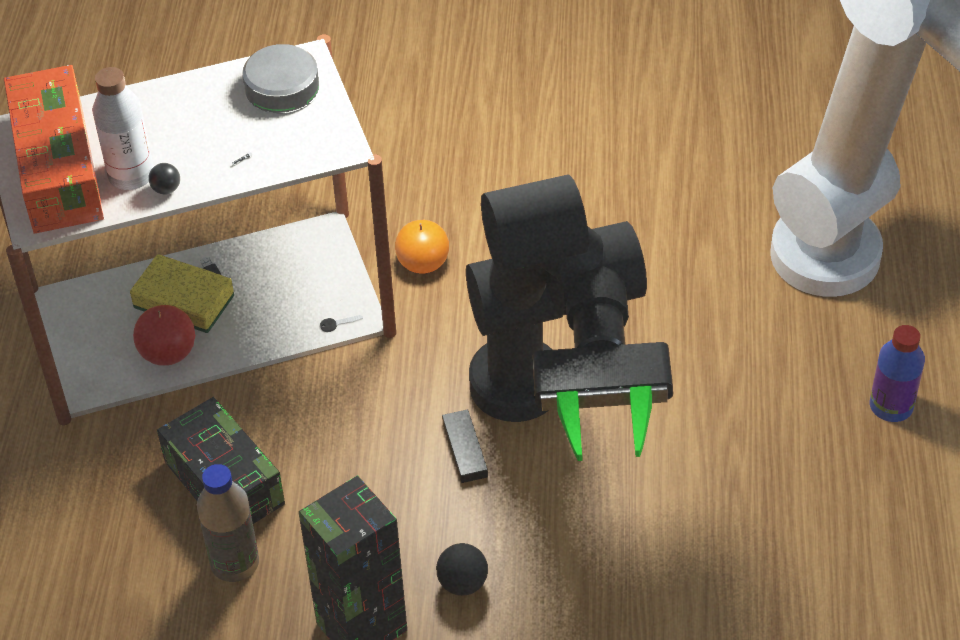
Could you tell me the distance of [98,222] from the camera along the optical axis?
2131 mm

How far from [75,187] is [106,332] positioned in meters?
0.360

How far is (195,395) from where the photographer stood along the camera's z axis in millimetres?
2355

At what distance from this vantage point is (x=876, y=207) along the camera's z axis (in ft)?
7.765

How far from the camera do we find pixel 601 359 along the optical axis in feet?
6.531

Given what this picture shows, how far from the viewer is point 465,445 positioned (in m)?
2.278

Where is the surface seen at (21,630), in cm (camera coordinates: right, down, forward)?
(-49.8, 33.7, 215.0)

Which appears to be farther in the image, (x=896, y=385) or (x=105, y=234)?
(x=105, y=234)

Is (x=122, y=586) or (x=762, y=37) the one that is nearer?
(x=122, y=586)

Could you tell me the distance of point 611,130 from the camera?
263.0 cm

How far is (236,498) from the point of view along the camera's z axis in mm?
2097

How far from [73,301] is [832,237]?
3.046ft

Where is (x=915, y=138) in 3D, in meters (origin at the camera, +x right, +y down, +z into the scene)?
(0.574, -0.239, 2.607)

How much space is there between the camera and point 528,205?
78.18 inches

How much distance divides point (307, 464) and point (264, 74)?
1.474 ft

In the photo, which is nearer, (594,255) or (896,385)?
(594,255)

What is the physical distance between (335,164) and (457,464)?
37.1cm
